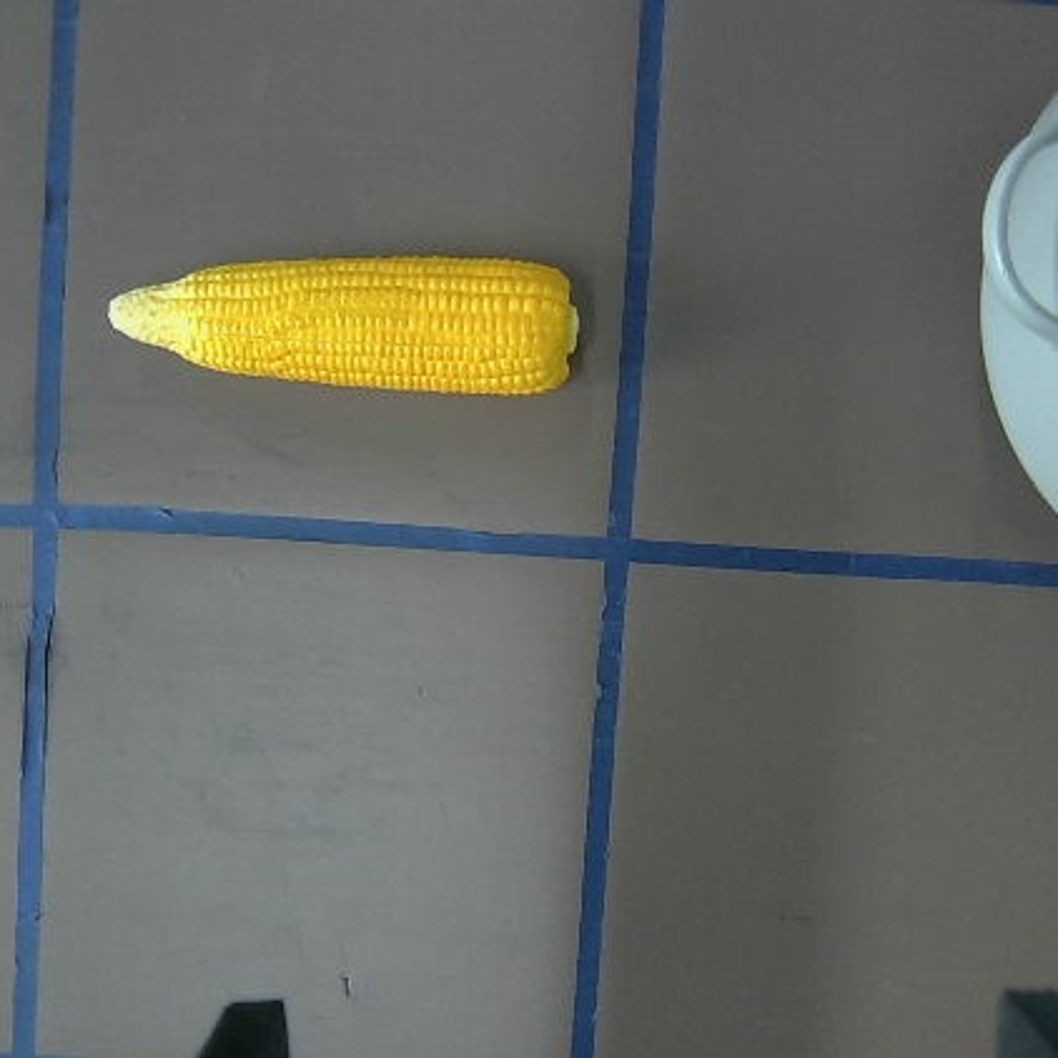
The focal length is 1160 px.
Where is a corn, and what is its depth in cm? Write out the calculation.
Pixel: (439, 324)
Opposite edges: (108, 311), (574, 329)
Apparent size = sqrt((574 - 108)^2 + (329 - 311)^2) = 466 px
Actual size ≈ 18.4 cm
Depth = focal length * actual size / apparent size = 1160 * 18.4 / 466 = 45.8 cm
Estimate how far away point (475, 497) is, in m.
0.484
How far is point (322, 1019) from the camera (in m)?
0.498
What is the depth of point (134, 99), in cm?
47.4
